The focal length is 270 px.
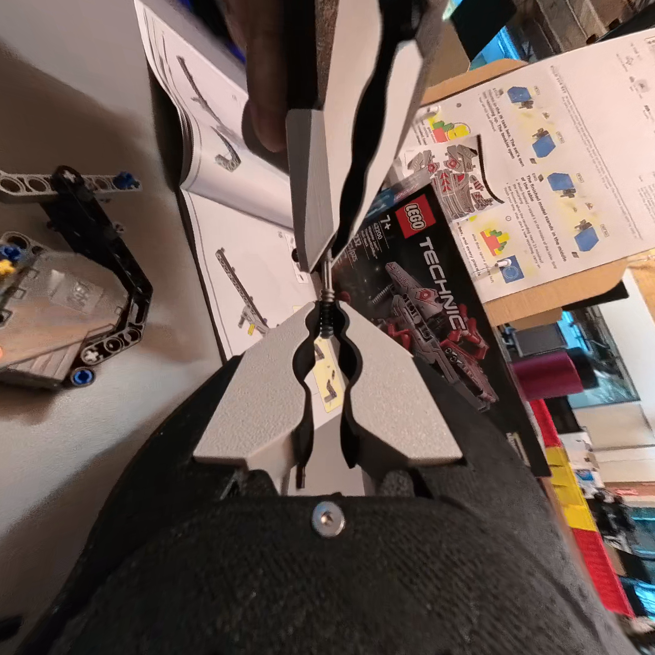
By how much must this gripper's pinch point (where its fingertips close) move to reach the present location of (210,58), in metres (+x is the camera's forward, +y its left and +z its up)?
(0.132, 0.122, 0.264)

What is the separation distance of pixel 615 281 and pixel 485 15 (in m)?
1.825

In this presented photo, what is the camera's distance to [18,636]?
86 mm

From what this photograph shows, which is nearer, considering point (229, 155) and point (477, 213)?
point (229, 155)

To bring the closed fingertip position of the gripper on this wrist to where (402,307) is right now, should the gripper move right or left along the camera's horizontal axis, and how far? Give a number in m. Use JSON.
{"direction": "right", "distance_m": 0.072}

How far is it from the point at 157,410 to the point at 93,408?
26 mm

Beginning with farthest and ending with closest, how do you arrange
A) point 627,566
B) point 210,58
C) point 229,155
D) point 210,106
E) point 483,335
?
point 627,566, point 210,58, point 210,106, point 483,335, point 229,155

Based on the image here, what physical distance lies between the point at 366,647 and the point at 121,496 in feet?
0.170

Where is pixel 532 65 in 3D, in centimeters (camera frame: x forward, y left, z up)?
(36.7, -27.3, 35.0)

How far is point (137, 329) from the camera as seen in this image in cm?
11.7

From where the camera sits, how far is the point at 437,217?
244 millimetres

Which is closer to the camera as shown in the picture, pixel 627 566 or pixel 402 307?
pixel 402 307

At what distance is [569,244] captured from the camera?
0.340 metres

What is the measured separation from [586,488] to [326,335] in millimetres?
2361

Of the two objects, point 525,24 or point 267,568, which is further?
point 525,24

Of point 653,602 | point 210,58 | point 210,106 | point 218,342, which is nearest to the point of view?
point 218,342

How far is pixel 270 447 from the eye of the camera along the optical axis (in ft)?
0.216

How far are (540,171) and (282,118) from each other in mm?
401

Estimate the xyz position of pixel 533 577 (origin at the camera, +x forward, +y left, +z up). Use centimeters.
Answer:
(4.3, -3.2, -3.9)

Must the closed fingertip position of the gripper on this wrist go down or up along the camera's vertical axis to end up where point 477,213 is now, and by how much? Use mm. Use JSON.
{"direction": "up", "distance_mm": 127}

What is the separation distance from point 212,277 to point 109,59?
0.161m

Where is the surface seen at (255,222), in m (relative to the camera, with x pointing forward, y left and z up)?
(0.249, 0.065, 0.095)

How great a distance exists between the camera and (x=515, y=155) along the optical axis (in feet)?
1.173

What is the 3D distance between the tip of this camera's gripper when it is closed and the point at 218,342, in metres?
0.080

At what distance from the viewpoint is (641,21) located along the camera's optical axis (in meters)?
0.528

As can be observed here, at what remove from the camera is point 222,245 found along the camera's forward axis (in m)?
0.209

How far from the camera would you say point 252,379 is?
0.277 feet
